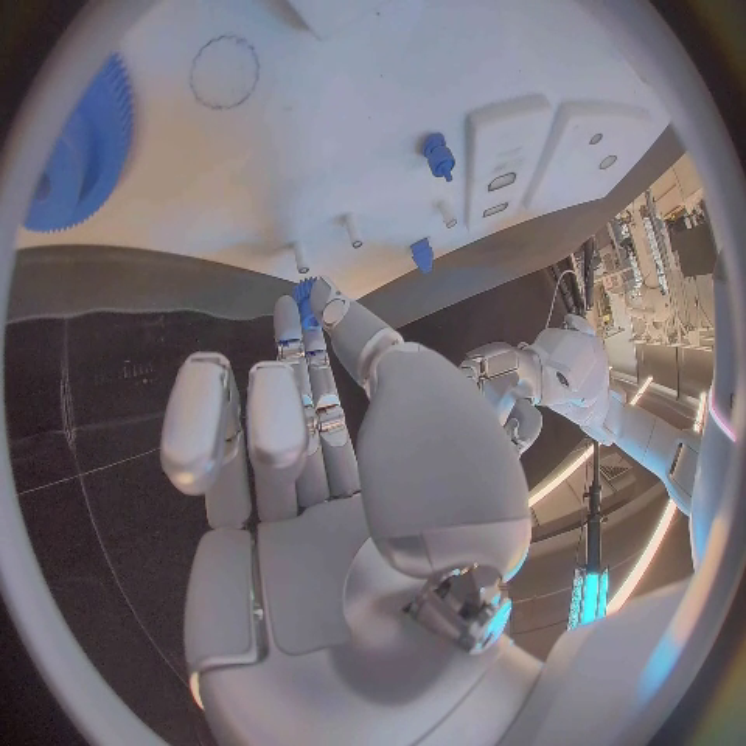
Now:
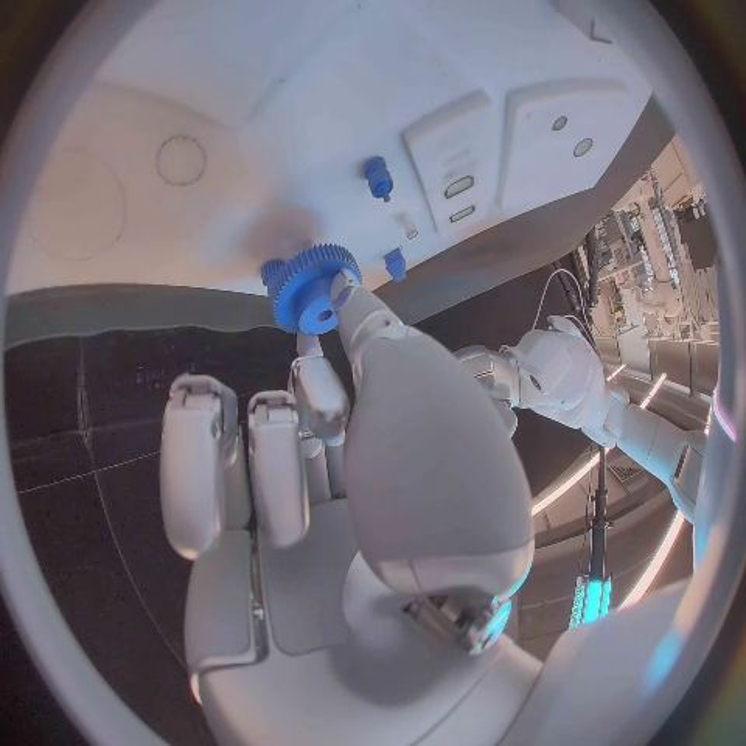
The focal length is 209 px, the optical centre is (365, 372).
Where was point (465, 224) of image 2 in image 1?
[494, 220]
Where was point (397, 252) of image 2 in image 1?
[424, 242]
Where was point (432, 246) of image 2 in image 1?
[456, 239]
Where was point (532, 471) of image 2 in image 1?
[524, 468]
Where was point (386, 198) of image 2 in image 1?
[448, 177]
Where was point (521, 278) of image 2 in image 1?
[521, 279]
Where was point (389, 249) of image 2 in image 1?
[416, 238]
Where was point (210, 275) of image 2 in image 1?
[223, 246]
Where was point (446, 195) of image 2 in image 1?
[489, 187]
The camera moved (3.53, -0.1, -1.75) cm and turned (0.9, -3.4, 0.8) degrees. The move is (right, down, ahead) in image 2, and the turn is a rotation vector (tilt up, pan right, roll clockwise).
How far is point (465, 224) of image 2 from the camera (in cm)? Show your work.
In image 1: (494, 220)
Lens distortion: too large to triangulate
Depth ~ 17.9 cm
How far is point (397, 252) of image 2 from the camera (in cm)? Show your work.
In image 1: (424, 242)
Lens distortion: too large to triangulate
Depth ~ 20.4 cm
